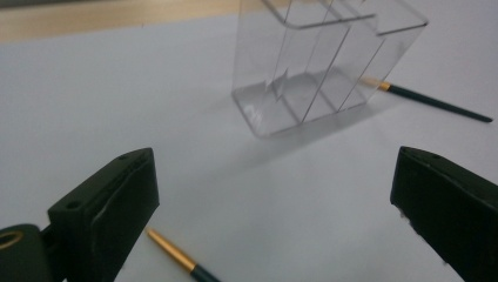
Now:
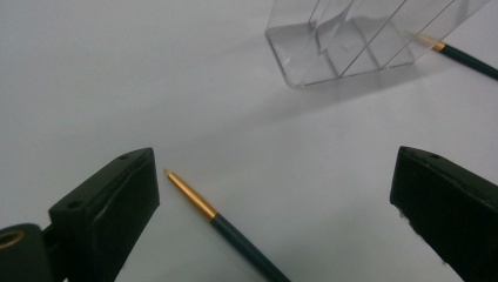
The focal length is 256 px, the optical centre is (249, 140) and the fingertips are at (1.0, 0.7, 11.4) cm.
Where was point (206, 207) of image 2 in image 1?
[185, 260]
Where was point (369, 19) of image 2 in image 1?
[313, 73]
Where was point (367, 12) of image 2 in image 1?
[308, 68]
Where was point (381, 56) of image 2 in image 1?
[336, 101]
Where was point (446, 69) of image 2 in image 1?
[396, 105]
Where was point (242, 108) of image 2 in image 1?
[216, 161]
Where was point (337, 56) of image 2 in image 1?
[294, 106]
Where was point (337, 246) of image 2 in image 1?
out of view
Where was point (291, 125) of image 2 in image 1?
[263, 171]
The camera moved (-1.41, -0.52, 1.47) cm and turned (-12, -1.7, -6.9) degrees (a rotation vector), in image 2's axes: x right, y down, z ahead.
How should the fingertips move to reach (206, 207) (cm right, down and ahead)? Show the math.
Same point in image 1: (185, 260)
Lens distortion: small
Corrected for the turn = (185, 260) rotated by (12, 1.7, 6.9) degrees = (187, 192)
Disparity in x = 187 − 206 = -19 px
Pixels from centre = 187 − 249 = -62 px
Depth = (focal length × move right − pixels from centre × move ahead) / disparity = (256 × (-1.41) − (-62) × 1.47) / (-19) = (-360.96 − (-91.14)) / (-19) = -269.82 / (-19) = 14.2 cm
Right of the camera = (x − centre x) × depth / focal length = (206 − 249) × 14.2 / 256 = -2.4 cm
Down from the camera = (y − centre y) × depth / focal length = (207 − 140) × 14.2 / 256 = 3.7 cm
From the fingertips = (right, down, depth) − fingertips = (-2.4, 3.7, 14.2) − (1.0, 0.7, 11.4) = (-3.4, 3.0, 2.8) cm
Between the fingers? no
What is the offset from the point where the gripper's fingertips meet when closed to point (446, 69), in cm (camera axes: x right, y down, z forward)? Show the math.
Same point in image 1: (396, 105)
Lens distortion: small
Corrected for the turn = (396, 105) rotated by (12, 1.7, 6.9) degrees = (420, 67)
Disparity in x = 420 − 446 = -26 px
Pixels from centre = 420 − 249 = 171 px
Depth = (focal length × move right − pixels from centre × move ahead) / disparity = (256 × (-1.41) − 171 × 1.47) / (-26) = (-360.96 − 251.37) / (-26) = -612.33 / (-26) = 23.6 cm
Right of the camera ≈ 18.4 cm
Down from the camera ≈ -6.6 cm
From the fingertips = (right, down, depth) − fingertips = (18.4, -6.6, 23.6) − (1.0, 0.7, 11.4) = (17.4, -7.3, 12.2) cm
Between the fingers? no
